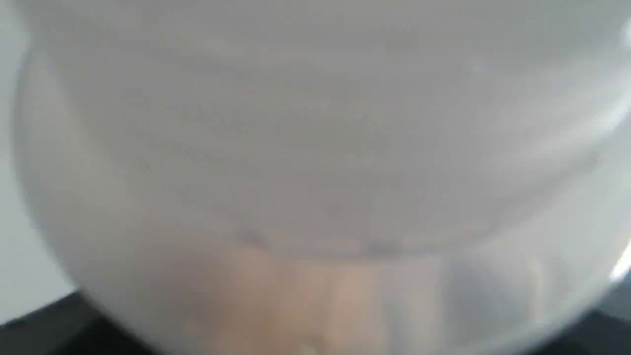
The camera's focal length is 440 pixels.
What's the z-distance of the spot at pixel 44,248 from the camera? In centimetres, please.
Roughly 26 centimetres.

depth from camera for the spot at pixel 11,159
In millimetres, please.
Roughly 239 millimetres.

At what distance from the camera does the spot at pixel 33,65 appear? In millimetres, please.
Roughly 230 millimetres.

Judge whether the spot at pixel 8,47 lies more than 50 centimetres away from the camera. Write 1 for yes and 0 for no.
0

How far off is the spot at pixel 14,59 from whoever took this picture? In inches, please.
Roughly 9 inches.

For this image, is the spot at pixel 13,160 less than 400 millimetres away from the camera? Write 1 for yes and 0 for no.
1

